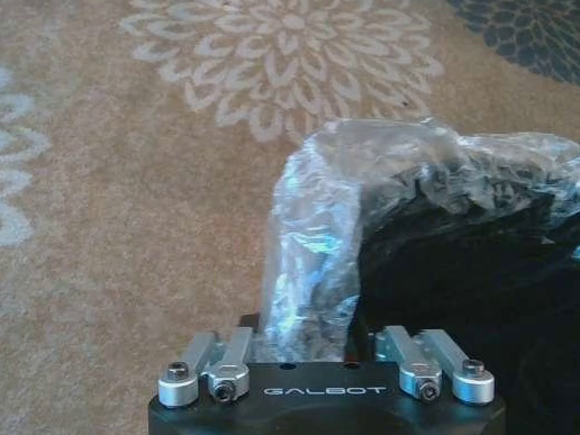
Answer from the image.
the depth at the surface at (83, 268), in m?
approx. 0.407 m
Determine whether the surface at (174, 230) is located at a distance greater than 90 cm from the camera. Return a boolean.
false
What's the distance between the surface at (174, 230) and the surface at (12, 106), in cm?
approx. 22.4 cm
